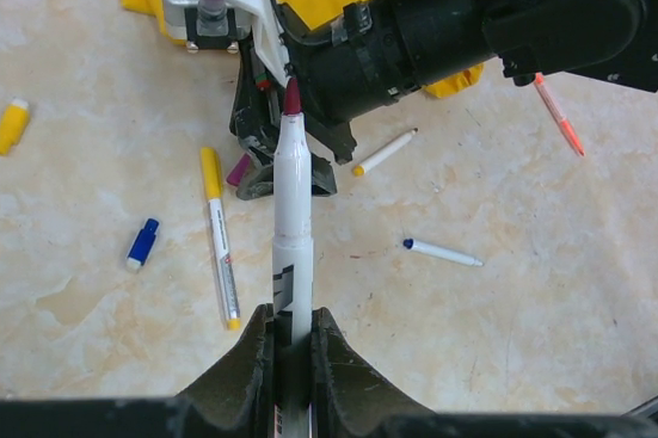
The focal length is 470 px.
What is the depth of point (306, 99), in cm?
25.6
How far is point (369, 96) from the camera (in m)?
0.259
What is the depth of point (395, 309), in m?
0.398
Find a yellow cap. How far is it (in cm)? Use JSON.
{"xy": [209, 158], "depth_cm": 35.9}
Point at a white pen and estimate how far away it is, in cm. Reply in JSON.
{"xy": [291, 246], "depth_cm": 10.6}
